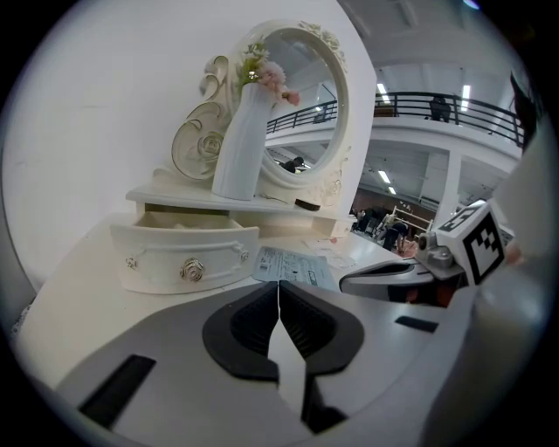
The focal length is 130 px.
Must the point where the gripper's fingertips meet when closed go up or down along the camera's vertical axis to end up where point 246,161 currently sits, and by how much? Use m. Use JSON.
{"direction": "up", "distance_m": 0.163}

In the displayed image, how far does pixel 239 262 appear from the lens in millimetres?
163

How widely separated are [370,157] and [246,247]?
4431 mm

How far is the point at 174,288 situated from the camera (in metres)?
0.115

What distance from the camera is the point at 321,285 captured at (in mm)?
202

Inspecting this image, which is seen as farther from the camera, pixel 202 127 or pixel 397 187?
pixel 397 187

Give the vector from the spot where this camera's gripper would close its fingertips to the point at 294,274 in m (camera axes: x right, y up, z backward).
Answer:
(0.020, -0.037, -0.102)

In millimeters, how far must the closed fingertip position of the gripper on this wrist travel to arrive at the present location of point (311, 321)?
42

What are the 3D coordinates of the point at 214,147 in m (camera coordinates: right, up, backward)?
(-0.136, 0.157, -0.241)

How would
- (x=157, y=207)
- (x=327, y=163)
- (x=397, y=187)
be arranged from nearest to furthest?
(x=157, y=207) → (x=327, y=163) → (x=397, y=187)

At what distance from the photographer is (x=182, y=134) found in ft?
0.661

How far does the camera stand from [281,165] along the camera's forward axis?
37.9 centimetres

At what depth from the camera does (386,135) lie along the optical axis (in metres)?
1.808

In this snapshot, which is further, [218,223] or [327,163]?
[327,163]

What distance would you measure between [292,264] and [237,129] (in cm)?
26.8

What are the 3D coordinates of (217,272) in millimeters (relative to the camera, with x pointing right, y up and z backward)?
(-72, -62, -143)

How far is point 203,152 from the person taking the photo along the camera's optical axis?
23.4 cm

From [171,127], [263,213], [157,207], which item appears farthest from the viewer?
[263,213]

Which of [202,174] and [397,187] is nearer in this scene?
[202,174]

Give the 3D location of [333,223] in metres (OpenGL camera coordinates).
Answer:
(0.208, -0.007, -0.479)

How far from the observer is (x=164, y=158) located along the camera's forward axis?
0.665 ft

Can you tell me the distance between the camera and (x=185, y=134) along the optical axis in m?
0.207

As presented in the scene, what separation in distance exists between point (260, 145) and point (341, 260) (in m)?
0.330

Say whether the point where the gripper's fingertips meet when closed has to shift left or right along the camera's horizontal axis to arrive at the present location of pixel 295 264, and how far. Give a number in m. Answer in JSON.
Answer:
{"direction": "right", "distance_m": 0.025}

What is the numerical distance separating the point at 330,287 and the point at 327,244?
0.205 metres

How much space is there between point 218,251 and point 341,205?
0.697 metres

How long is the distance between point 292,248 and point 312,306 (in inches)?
9.56
